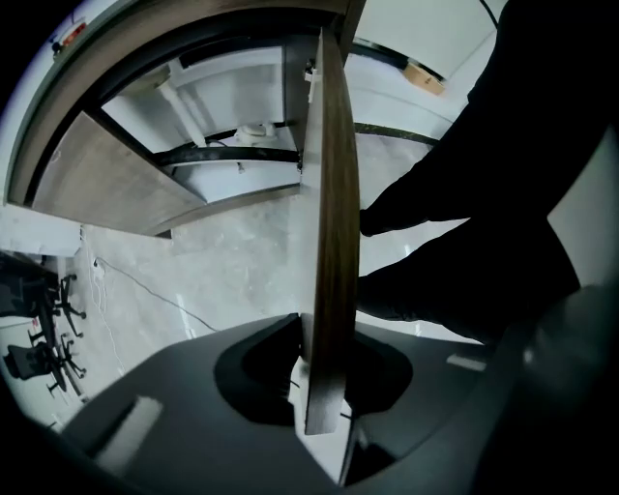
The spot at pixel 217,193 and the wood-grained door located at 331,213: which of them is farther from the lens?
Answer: Farther: the spot at pixel 217,193
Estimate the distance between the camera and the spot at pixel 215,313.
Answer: I'd say 61.8 centimetres.
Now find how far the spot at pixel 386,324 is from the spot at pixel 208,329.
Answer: About 94.3 centimetres.
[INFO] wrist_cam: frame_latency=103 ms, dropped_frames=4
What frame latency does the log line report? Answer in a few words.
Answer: 103 ms
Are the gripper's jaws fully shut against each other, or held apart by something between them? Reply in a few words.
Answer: Held apart, around a panel's edge
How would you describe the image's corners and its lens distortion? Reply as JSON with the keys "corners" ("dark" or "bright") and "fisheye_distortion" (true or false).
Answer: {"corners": "dark", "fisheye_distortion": true}
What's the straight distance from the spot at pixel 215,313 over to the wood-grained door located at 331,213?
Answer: Approximately 80.7 centimetres.
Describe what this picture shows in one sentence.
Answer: A wide-angle view shows a gripper at the edge of a wood-grained cabinet door that stands open, with pipework inside the cabinet, a pale floor, dark shapes on the right and office chairs off to the left.
